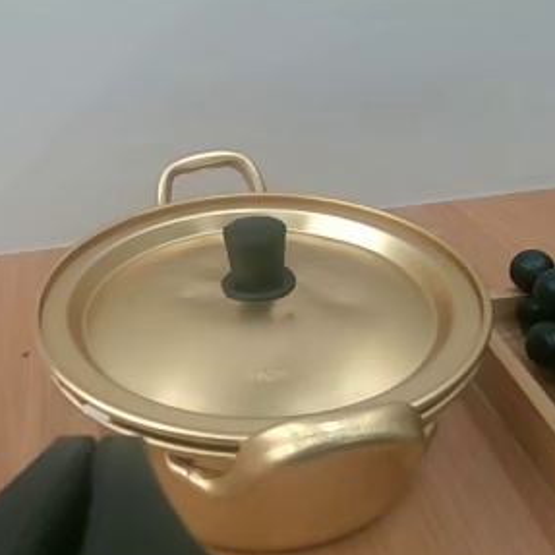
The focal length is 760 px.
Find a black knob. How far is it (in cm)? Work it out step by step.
Pixel: (258, 258)
Endpoints: (258, 215), (258, 302)
Span in pixels = 302 − 215 = 87 px
Real span ≈ 3.2 cm
Depth = focal length × real span / span in pixels = 760 × 3.2 / 87 = 28.0 cm
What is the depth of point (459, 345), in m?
0.252
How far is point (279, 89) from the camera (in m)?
0.458
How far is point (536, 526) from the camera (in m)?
0.276
